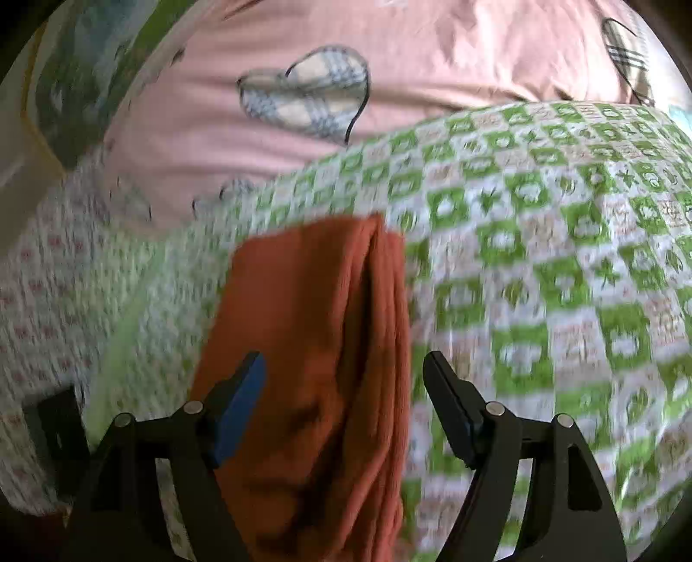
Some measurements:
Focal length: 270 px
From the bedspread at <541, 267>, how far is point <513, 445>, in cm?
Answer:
14.5
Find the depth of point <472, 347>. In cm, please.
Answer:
15.6
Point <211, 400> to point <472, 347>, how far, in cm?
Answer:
15.2
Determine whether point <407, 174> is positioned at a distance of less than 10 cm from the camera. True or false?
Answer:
False
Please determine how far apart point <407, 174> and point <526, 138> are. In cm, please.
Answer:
14.7
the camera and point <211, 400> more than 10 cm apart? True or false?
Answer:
False
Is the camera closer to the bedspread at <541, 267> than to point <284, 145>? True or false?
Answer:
True
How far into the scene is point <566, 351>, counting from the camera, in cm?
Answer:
11.4
